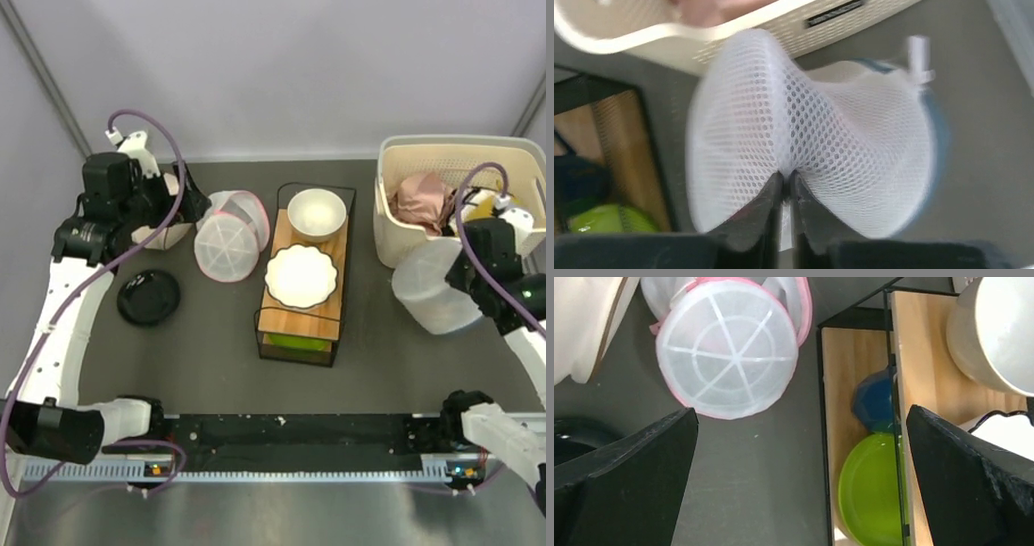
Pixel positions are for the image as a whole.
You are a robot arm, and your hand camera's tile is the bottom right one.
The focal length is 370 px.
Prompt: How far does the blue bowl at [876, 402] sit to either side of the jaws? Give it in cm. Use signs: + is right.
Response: 8.4

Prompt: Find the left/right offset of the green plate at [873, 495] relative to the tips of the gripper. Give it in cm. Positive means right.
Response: 9.2

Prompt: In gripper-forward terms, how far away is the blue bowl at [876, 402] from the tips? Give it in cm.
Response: 15.2

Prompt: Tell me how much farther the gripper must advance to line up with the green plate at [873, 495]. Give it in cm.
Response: 9.3

